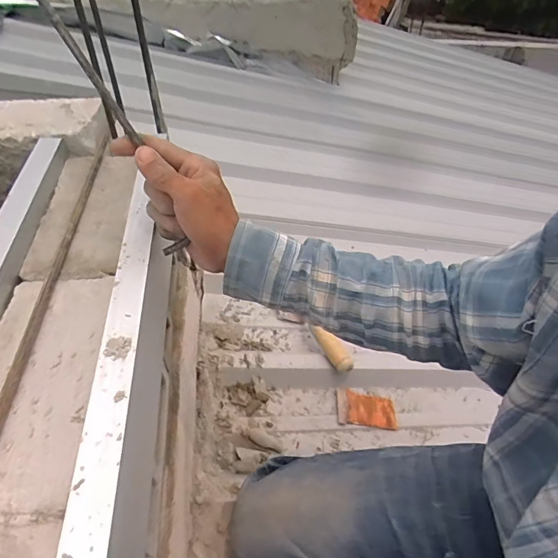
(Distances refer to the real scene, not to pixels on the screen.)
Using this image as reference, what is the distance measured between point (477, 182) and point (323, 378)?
3.899ft

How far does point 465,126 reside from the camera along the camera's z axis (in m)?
1.998

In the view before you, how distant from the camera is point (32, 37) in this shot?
141.6 cm

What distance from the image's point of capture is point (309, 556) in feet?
1.516

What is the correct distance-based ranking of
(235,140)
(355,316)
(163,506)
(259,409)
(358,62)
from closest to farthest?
(355,316) → (163,506) → (259,409) → (235,140) → (358,62)

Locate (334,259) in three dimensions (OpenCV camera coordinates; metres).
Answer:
(0.052, -0.018, 0.379)

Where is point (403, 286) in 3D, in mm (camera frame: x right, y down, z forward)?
(113, 7, 372)

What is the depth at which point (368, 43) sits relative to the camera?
8.135 feet

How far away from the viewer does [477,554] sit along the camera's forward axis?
0.404m

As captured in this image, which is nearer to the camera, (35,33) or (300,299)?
(300,299)

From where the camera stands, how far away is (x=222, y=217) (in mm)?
355

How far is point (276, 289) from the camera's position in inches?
14.73

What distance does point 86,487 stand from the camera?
0.814 ft

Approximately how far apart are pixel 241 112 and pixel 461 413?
1.179m

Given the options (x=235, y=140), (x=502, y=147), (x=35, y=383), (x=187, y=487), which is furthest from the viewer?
(x=502, y=147)

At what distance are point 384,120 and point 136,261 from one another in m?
1.607

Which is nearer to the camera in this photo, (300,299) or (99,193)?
(300,299)

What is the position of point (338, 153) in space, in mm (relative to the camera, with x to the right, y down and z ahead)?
(208, -434, 1437)

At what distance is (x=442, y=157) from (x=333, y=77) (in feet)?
2.095

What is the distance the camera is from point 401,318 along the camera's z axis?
0.374 metres

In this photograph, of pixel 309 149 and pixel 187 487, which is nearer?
pixel 187 487

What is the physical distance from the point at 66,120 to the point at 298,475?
52.8 centimetres

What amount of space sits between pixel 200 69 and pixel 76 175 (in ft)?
4.226
